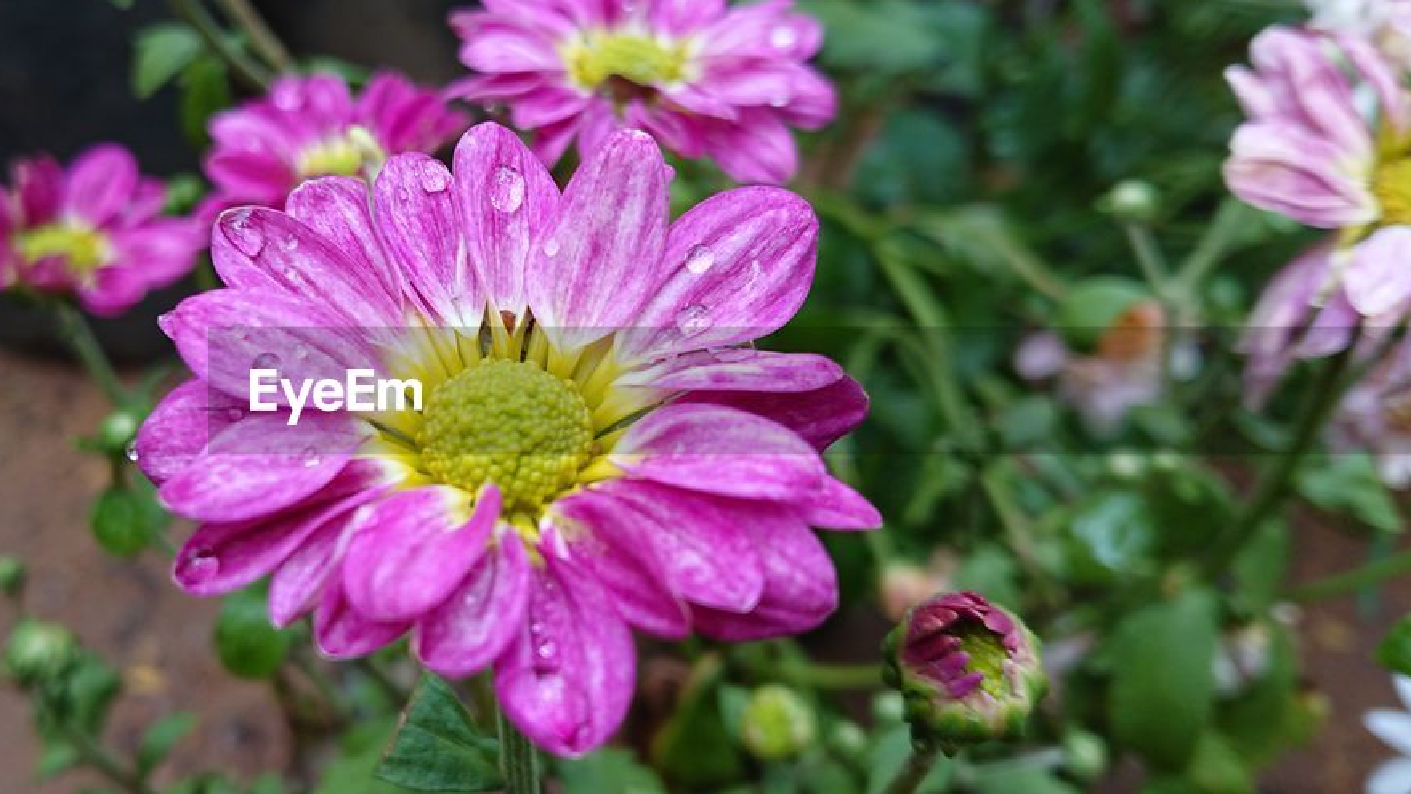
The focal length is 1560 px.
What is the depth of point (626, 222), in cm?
13.3
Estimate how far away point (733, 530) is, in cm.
12.2
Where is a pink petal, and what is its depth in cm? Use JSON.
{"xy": [568, 668], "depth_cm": 11.9}
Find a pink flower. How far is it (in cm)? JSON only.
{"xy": [515, 421], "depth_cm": 13.6}
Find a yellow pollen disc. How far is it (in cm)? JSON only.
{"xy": [507, 432], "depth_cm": 13.6}
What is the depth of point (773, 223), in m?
0.13
